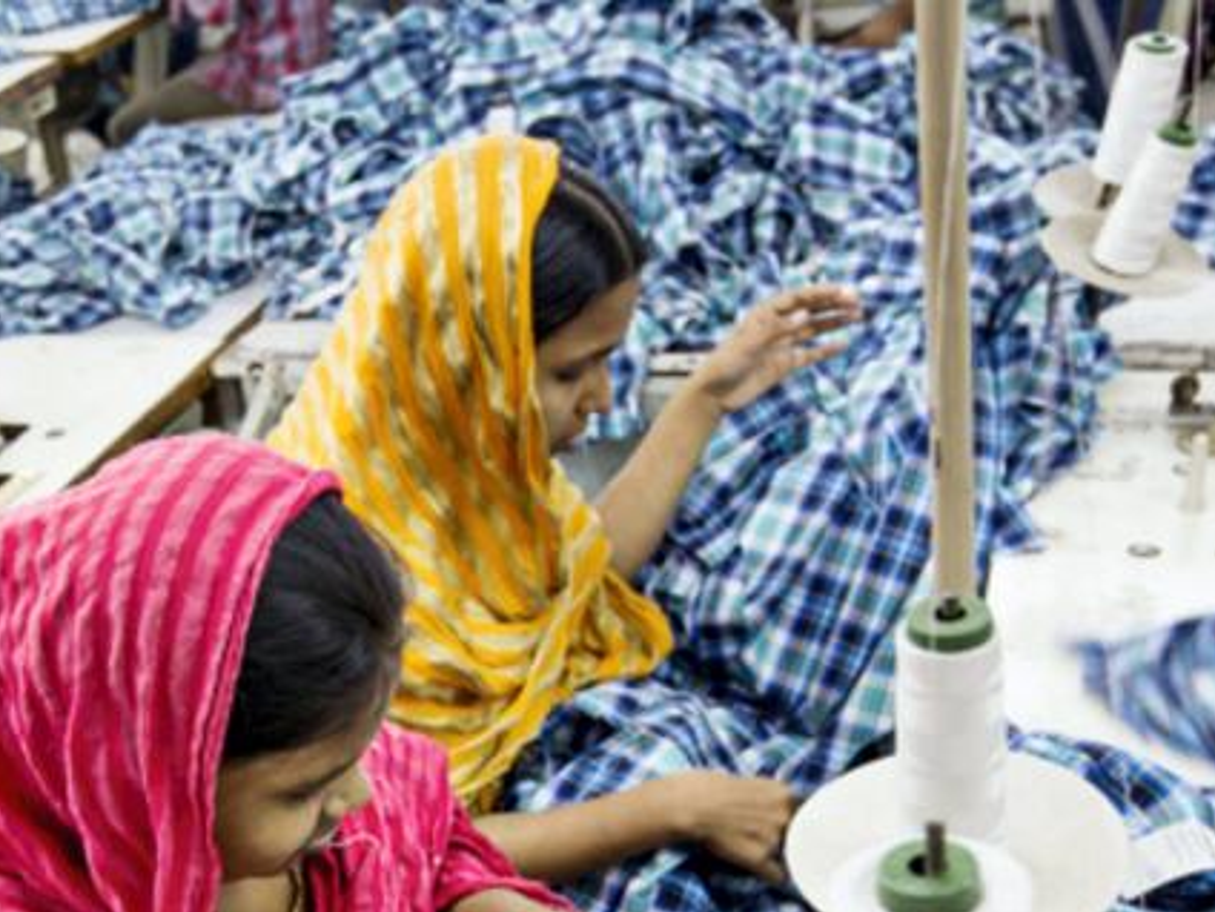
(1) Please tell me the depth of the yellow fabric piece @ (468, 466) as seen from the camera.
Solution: It's roughly 234.7cm from the lens.
